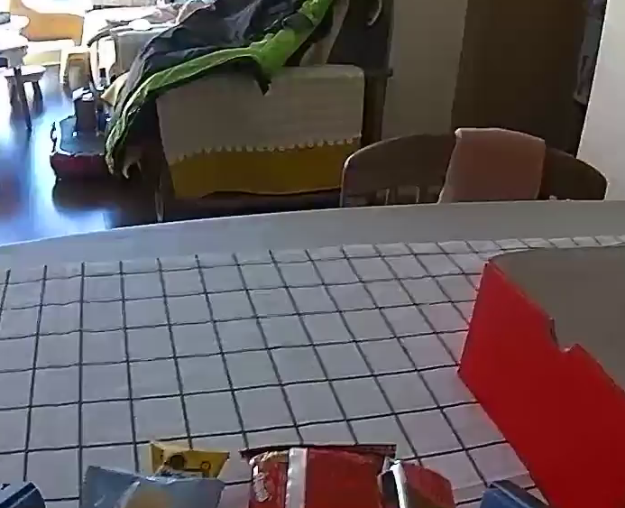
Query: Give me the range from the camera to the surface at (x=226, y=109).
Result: 2.058 m or so.
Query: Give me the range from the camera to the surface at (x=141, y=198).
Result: 2.635 m or so.
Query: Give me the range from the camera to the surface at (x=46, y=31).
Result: 4.175 m or so.
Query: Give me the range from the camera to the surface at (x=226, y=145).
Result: 2.135 m or so.
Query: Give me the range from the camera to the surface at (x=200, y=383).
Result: 0.506 m or so.
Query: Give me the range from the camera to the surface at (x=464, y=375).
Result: 0.532 m or so.
